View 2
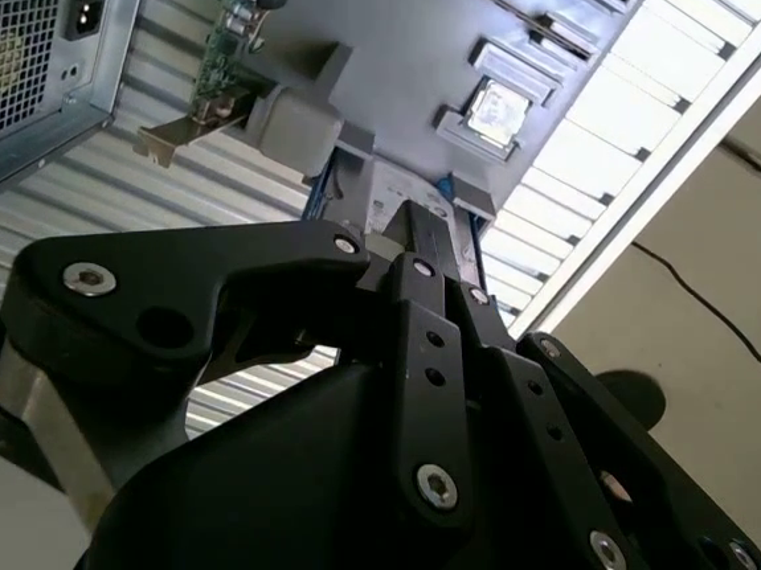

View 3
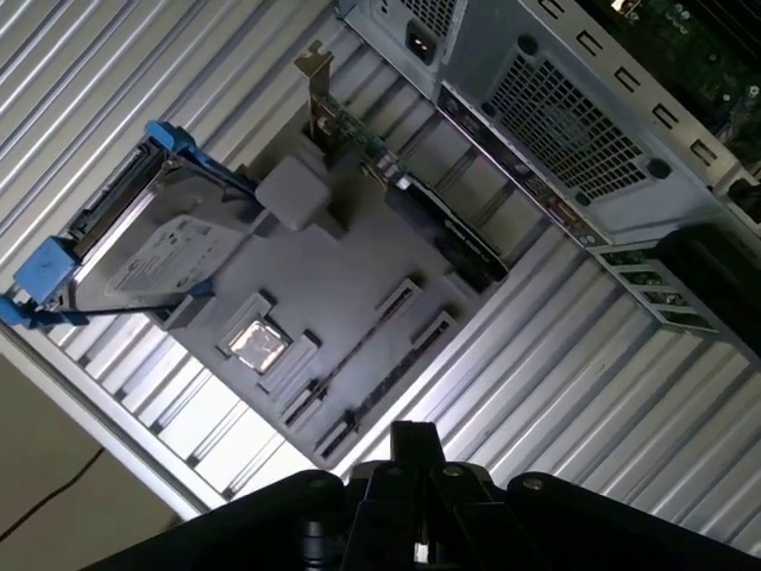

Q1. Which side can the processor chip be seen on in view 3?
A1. left

